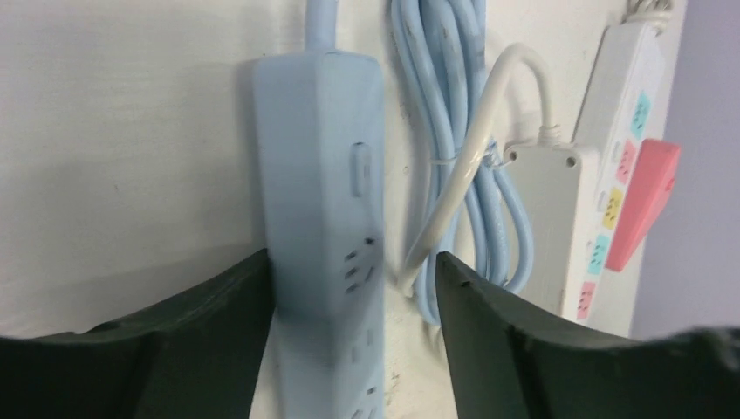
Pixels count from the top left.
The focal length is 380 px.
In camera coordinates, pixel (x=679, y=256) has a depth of 57.8 cm.
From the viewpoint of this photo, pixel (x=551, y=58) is 26.0 cm away.
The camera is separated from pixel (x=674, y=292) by 59.9 cm.
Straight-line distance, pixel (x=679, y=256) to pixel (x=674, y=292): 6.5 cm.
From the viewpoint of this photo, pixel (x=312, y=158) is 11.0 cm away.
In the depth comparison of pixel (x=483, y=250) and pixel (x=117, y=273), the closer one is pixel (x=117, y=273).
